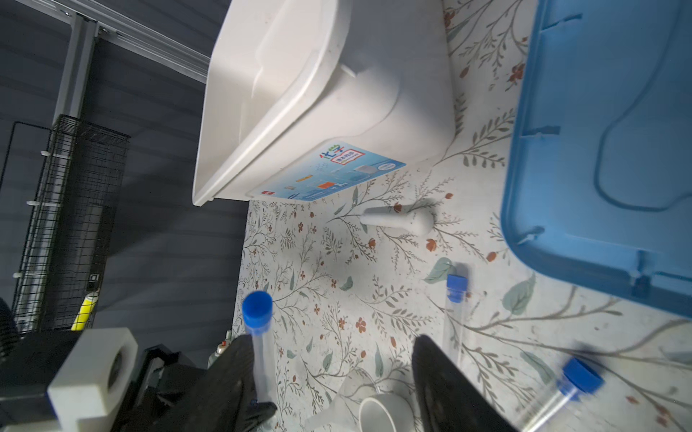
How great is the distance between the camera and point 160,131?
23.08 inches

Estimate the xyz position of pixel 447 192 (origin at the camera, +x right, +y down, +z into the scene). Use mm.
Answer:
(109, -16, 232)

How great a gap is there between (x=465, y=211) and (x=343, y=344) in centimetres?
21.4

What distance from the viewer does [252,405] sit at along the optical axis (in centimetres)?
17.5

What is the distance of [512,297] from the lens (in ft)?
0.594

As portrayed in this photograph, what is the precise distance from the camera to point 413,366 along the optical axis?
9.8cm

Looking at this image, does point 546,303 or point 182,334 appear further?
point 182,334

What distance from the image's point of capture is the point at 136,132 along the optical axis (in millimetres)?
558

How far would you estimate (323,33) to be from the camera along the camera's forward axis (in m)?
0.110

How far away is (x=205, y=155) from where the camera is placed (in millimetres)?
360

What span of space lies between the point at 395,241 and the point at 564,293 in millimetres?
140

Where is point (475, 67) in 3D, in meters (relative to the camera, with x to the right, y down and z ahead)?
(0.133, -0.125, 0.226)

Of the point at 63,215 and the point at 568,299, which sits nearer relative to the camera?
the point at 568,299

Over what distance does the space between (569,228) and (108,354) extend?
0.926 feet

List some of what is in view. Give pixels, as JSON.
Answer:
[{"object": "held tube", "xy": [258, 337]}]

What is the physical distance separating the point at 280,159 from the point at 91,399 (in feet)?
0.583

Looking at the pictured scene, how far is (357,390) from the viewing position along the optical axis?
0.284m
